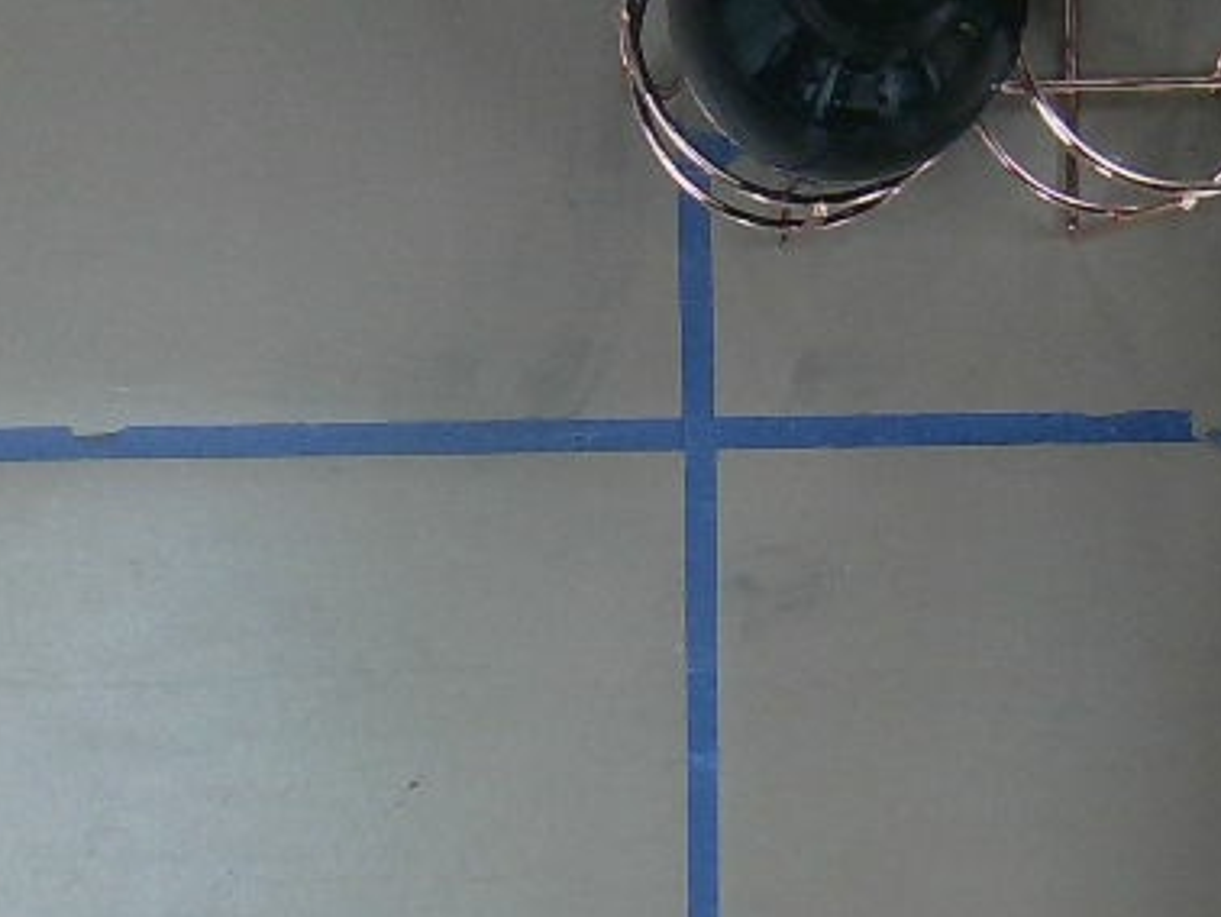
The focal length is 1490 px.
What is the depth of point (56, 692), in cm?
46.6
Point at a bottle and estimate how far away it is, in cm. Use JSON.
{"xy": [847, 24], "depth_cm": 26.1}
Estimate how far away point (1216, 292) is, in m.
0.458
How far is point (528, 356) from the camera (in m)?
0.453
